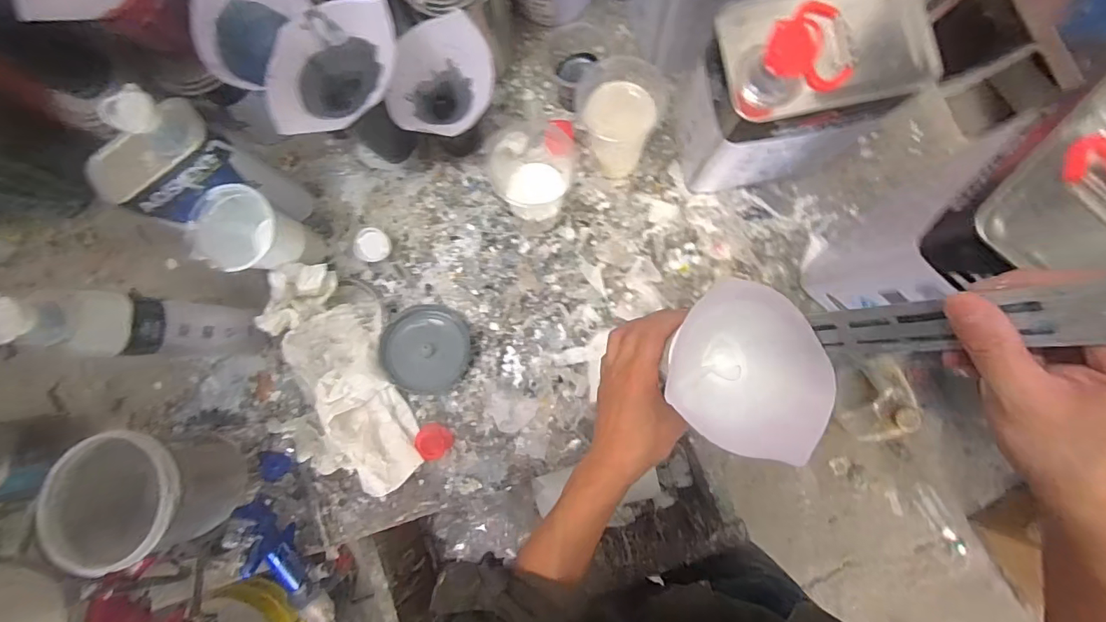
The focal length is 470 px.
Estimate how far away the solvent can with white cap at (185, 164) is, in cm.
50.3
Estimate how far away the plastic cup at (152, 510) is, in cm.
38.8
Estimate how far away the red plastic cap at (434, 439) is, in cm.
56.5
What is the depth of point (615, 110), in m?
0.48
